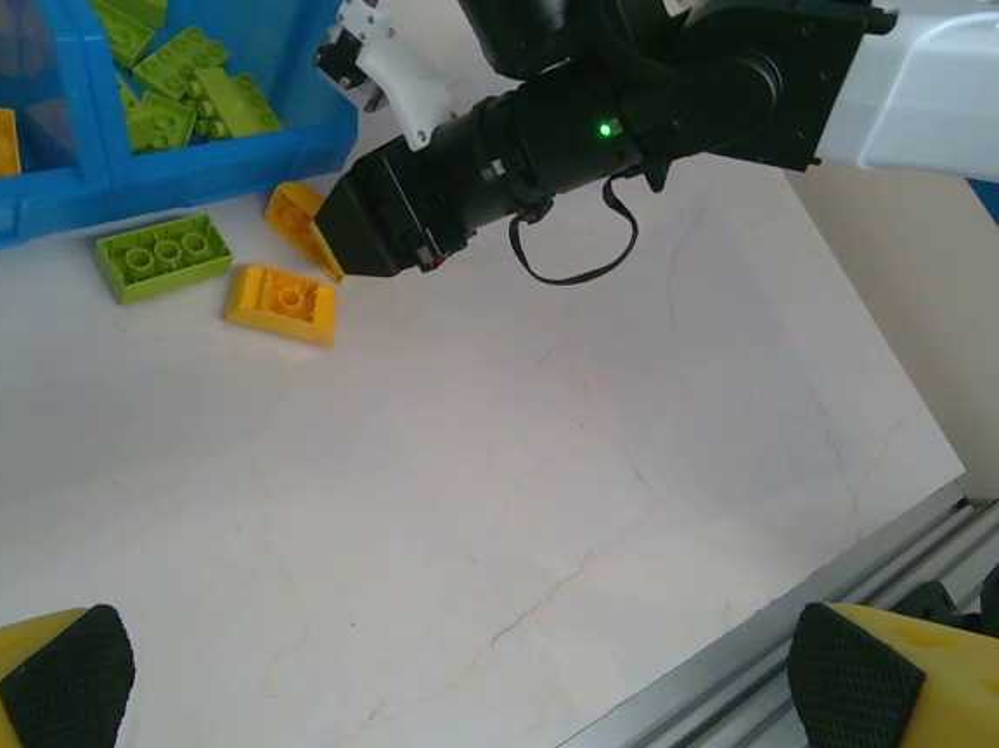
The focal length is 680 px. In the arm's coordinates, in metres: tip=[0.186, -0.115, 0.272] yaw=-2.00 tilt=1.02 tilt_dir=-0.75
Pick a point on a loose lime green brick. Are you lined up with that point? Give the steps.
Loose lime green brick: at (163, 255)
Where the gripper would land if it went straight down: (192, 718)
Gap right in the picture: about -0.056 m
Gap up in the picture: about 0.228 m
Picture right, in the arm's axes = (cos(yaw), sin(yaw)) = (cos(-2.00), sin(-2.00)) = (-0.416, -0.909)
Picture up, in the arm's axes = (-sin(yaw), cos(yaw)) = (0.909, -0.416)
Move = gap right * picture right + gap up * picture up = -0.056 * (-0.416, -0.909) + 0.228 * (0.909, -0.416) = (0.231, -0.044) m
New position = tip + move = (0.186, -0.115) + (0.231, -0.044) = (0.417, -0.159) m
Length of the move = sqrt(0.231^2 + (-0.044)^2) = 0.235 m
Lined up (within 0.02 m)? 0.235 >= 0.02, so no
